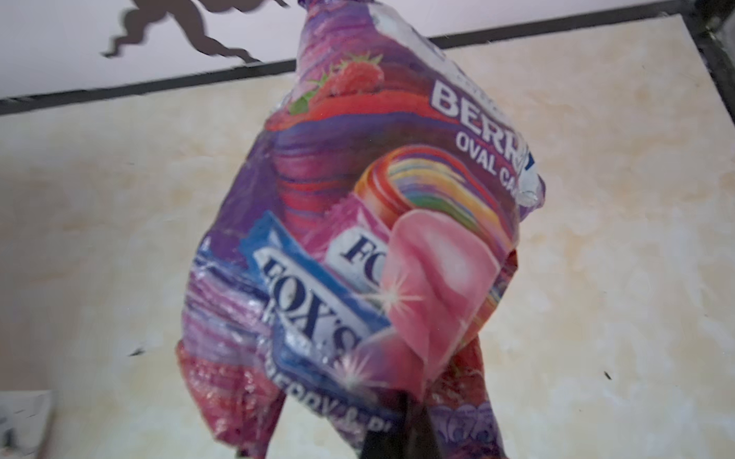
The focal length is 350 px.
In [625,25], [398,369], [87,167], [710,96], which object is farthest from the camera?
[87,167]

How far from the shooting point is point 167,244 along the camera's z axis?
0.388m

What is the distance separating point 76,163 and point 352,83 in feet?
1.642

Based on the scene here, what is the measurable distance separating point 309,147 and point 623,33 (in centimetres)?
43.6

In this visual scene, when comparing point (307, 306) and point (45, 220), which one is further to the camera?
point (45, 220)

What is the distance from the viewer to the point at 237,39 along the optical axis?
44.7 centimetres

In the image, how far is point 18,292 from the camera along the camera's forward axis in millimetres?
409

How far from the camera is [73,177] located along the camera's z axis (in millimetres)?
447

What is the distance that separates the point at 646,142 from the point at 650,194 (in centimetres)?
5.2

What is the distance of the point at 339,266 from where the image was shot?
0.071m

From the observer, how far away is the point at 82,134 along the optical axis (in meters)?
0.467

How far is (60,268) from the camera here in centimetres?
40.7

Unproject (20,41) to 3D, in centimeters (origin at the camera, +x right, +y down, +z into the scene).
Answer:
(-42.2, -21.6, 46.0)

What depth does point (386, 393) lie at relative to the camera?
0.071 m

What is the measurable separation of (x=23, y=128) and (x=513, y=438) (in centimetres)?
65.5

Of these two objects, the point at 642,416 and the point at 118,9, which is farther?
the point at 118,9

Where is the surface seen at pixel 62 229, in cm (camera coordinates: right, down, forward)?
(-33.3, -0.2, 42.4)
